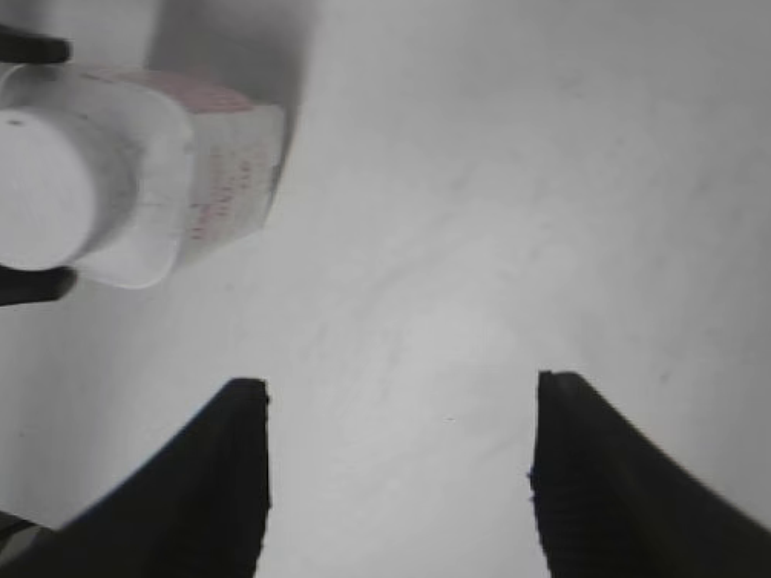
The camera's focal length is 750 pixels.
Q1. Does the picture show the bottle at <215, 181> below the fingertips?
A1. Nope.

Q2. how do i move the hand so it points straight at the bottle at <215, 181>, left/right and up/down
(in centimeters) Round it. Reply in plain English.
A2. Roughly 6cm left and 0cm up.

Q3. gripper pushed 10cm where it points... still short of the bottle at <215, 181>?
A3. Yep

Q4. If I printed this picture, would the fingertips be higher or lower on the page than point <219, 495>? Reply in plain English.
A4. In the picture, the fingertips appear higher than point <219, 495>.

